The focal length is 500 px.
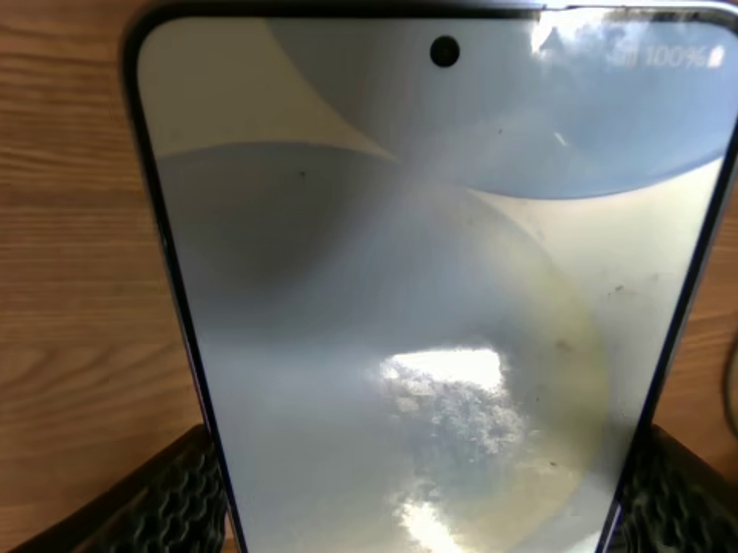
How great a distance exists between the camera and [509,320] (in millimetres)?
74

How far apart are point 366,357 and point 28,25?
0.748 ft

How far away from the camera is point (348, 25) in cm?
5.8

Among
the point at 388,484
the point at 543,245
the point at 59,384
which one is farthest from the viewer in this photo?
the point at 59,384

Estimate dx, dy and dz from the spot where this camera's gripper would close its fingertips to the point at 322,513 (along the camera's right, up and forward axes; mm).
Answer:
(-15, -11, 1)

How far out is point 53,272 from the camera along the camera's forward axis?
26.9 centimetres

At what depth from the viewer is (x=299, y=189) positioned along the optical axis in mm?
68

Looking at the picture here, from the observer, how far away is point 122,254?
10.56 inches

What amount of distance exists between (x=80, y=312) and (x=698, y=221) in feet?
0.973

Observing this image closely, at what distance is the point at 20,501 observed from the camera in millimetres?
342

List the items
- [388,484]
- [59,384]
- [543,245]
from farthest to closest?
1. [59,384]
2. [388,484]
3. [543,245]

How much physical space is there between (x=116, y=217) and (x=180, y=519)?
0.713ft

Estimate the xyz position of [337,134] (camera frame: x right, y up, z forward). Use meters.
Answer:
(-0.004, 0.018, 0.064)

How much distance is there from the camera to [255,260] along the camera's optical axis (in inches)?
2.88

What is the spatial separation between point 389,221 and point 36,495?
0.381 meters

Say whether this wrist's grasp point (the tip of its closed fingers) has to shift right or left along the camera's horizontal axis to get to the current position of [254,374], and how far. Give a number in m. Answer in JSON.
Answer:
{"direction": "left", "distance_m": 0.024}

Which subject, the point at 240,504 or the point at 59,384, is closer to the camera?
the point at 240,504

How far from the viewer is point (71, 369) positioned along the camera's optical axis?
0.298 metres

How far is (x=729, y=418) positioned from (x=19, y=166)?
0.522m

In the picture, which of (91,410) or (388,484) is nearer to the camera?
(388,484)

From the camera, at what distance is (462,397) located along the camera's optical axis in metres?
0.081

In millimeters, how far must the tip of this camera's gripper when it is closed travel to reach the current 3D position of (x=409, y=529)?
16

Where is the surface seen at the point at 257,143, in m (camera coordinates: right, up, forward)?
(-0.014, 0.017, 0.066)

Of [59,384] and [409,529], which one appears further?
[59,384]

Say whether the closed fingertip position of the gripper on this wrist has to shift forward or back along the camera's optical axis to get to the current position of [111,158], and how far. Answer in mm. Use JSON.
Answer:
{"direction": "forward", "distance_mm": 150}

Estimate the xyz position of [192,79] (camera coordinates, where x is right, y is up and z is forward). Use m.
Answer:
(-0.021, 0.024, 0.062)
